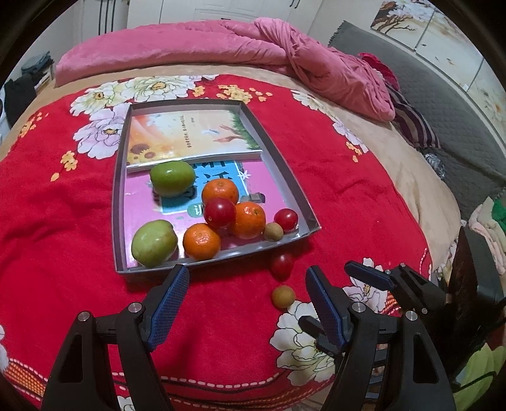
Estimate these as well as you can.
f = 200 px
> Is the red flowered bedspread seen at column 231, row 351 nearer to the camera than the small brown round fruit seen at column 283, row 296, or the other way round?
red flowered bedspread
> Planning a pinch grasp: is the small round red tomato seen at column 218, row 210 narrower than the 0.02 meters finger gap?
no
> How far is the paler green fruit seen at column 171, row 177 to the red flowered bedspread seen at column 231, row 351? Measure in m. Leave out the unit.
0.195
